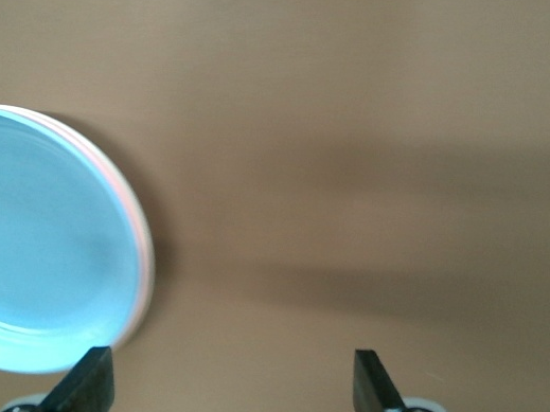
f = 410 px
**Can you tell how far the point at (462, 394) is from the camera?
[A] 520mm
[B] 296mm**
[B] 296mm

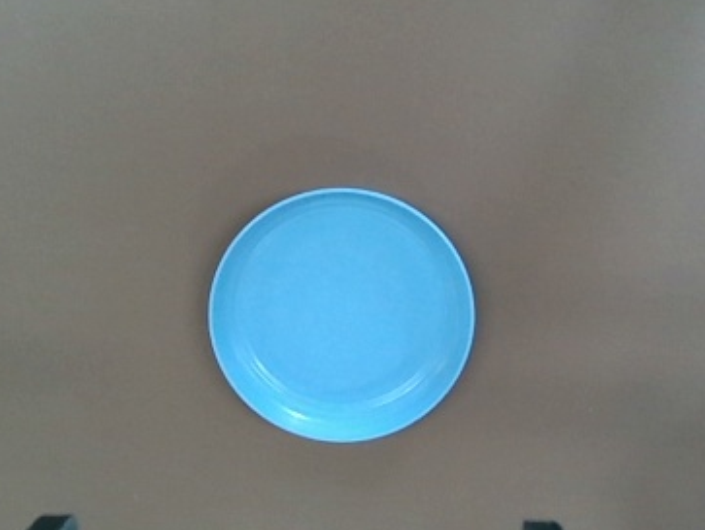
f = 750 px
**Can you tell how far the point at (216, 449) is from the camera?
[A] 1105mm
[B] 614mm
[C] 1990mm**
[B] 614mm

